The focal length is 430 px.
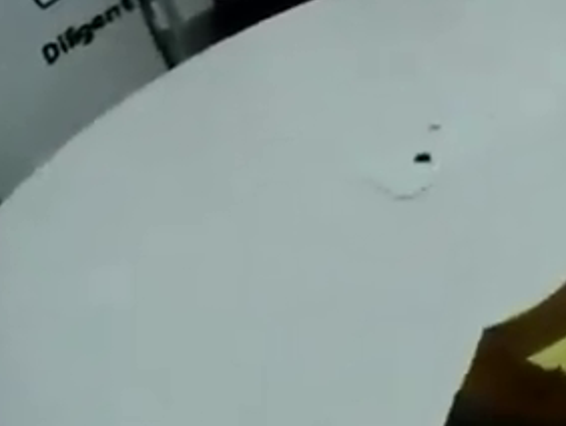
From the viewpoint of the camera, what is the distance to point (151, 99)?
61.0cm

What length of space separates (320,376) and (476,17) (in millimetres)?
440

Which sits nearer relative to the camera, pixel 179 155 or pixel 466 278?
pixel 466 278

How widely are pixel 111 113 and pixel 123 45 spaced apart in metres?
1.69

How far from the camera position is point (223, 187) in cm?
30.3

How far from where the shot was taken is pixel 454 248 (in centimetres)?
17.9

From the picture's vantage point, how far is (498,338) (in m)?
0.13

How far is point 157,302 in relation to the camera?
23.9 centimetres

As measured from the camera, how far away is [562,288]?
138 millimetres

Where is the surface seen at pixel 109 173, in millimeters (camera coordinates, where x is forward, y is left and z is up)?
(443, 195, 47)

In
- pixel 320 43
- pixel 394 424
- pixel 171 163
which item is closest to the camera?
pixel 394 424

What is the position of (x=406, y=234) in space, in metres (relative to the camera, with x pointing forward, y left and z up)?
(0.198, -0.059, -0.010)

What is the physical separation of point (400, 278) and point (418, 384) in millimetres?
53

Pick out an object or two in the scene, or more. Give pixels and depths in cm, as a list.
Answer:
- smooth white table (239, 256): 23.7 cm

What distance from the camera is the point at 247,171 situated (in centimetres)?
30.5

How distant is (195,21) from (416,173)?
172.8 cm

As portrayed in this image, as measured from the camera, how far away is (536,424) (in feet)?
0.34

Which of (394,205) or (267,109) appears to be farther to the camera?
(267,109)
